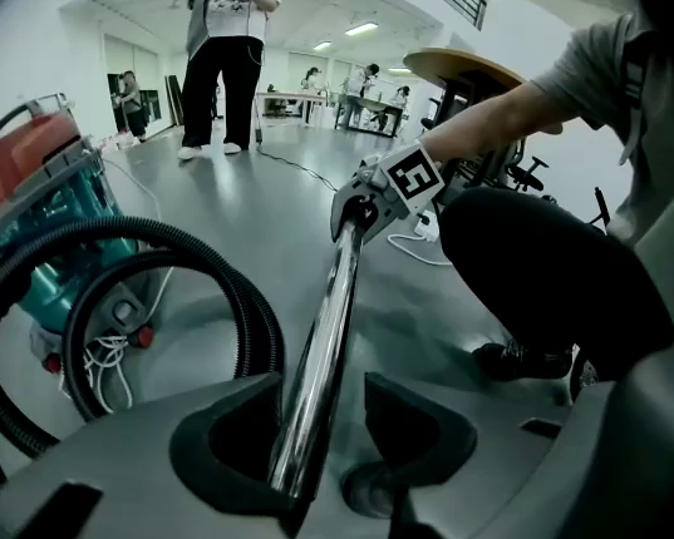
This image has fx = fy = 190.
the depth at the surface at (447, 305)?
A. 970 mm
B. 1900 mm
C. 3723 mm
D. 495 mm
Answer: D
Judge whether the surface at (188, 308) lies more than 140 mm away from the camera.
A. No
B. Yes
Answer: B
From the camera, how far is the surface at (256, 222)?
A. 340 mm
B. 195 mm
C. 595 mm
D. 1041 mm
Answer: C
